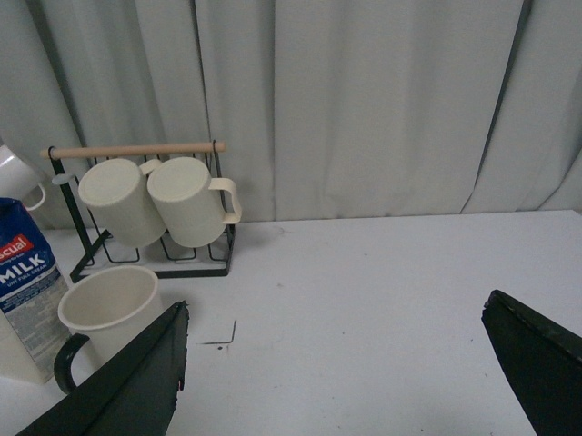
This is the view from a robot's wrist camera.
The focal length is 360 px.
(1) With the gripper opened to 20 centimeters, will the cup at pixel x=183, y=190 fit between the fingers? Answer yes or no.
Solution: Yes.
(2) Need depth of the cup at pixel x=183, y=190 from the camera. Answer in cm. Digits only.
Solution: 42.1
